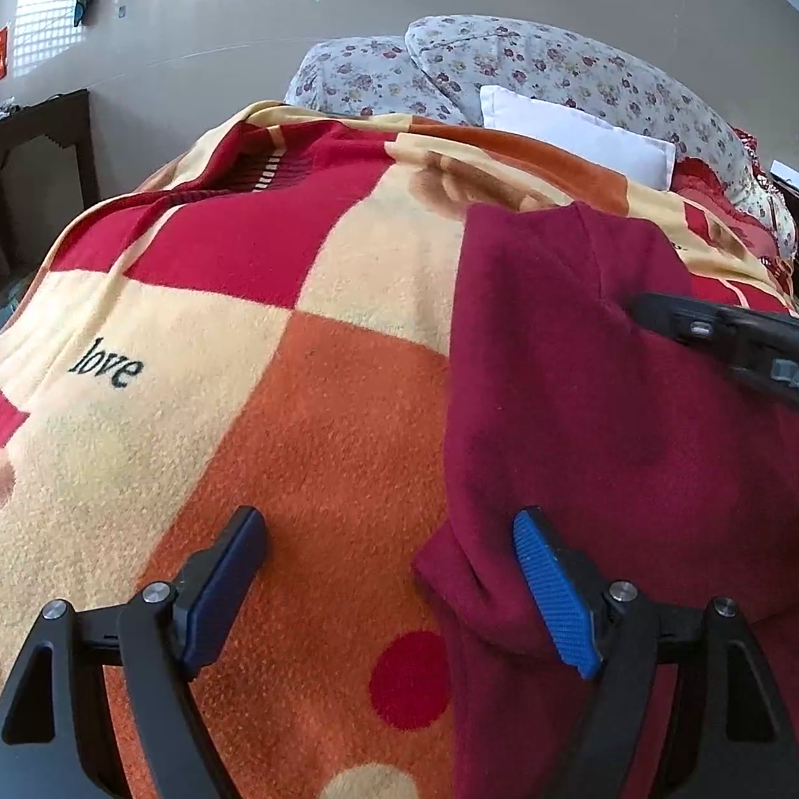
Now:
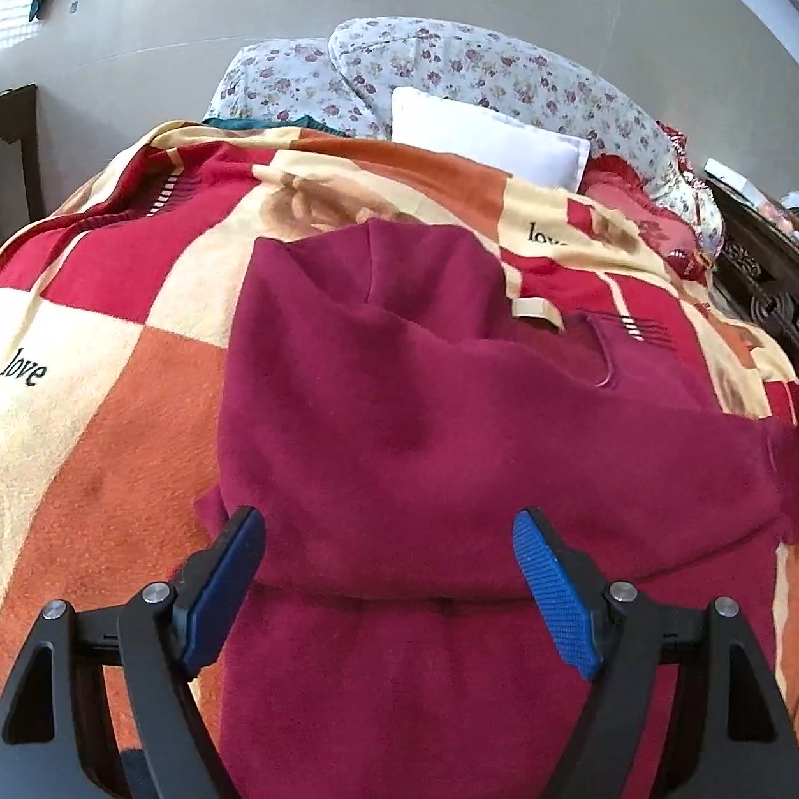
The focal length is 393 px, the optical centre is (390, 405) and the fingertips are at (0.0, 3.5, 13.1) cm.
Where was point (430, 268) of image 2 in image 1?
[638, 262]
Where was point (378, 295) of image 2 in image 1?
[606, 288]
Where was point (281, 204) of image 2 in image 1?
[431, 184]
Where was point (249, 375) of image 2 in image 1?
[491, 371]
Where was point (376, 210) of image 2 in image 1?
[536, 199]
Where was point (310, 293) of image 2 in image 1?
[554, 277]
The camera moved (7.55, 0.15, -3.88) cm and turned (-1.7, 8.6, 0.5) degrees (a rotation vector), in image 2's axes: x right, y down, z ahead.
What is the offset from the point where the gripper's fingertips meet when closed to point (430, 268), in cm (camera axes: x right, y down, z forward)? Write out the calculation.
Match in image 1: (638, 262)
Lens distortion: too large to triangulate
Depth ~ 21.0 cm
Right of the camera ~ 2.2 cm
Down from the camera ~ -7.7 cm
From the fingertips = (right, down, depth) - fingertips = (2.2, -7.7, 21.0) - (0.0, 3.5, 13.1) = (2.2, -11.2, 7.9) cm
If I closed now, would that point be between the fingertips? no
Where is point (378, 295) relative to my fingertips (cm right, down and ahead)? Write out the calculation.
Match in image 1: (606, 288)
Lens distortion: too large to triangulate
Depth ~ 19.1 cm
Right of the camera ~ -0.6 cm
Down from the camera ~ -5.5 cm
From the fingertips = (right, down, depth) - fingertips = (-0.6, -5.5, 19.1) - (0.0, 3.5, 13.1) = (-0.6, -9.0, 6.0) cm
If I closed now, would that point be between the fingertips? no
